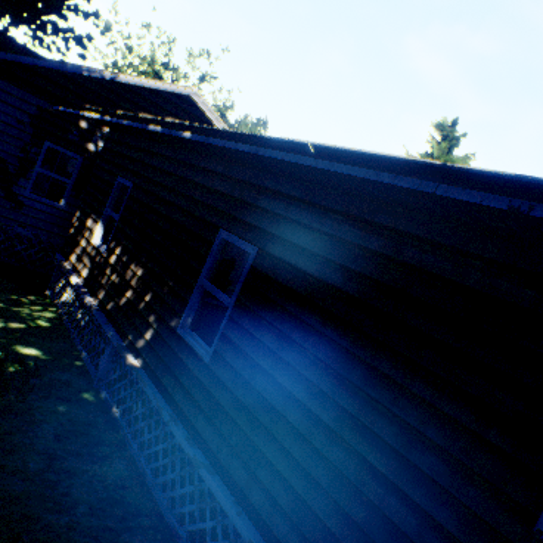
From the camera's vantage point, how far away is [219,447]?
5.35 m

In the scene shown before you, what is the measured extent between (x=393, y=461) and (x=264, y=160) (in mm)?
2777

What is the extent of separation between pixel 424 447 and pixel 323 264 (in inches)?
82.7

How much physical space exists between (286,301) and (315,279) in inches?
17.6

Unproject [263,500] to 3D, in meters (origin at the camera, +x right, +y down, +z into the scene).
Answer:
(-0.08, 2.29, 4.59)

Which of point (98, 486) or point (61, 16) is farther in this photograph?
point (61, 16)

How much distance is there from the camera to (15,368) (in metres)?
7.97

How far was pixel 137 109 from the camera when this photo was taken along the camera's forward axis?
14241 millimetres

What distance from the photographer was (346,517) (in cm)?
383

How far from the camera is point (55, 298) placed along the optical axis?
39.5 ft

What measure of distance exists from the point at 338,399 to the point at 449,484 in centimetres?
124

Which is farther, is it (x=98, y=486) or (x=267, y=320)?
(x=98, y=486)

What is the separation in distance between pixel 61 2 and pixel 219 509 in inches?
1102

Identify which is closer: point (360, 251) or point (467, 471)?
point (467, 471)

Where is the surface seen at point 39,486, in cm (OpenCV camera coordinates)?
(-272, 252, 551)

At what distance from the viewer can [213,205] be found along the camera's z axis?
707cm

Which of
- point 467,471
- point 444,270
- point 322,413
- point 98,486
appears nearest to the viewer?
point 467,471

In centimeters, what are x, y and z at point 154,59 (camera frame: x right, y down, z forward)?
(-1452, -2627, 6100)

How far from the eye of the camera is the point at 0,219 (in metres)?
13.2

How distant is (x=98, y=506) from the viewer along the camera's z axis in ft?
18.3

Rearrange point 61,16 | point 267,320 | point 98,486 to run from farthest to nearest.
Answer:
point 61,16 → point 98,486 → point 267,320

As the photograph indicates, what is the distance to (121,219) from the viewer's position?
981 centimetres

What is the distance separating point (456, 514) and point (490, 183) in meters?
2.31
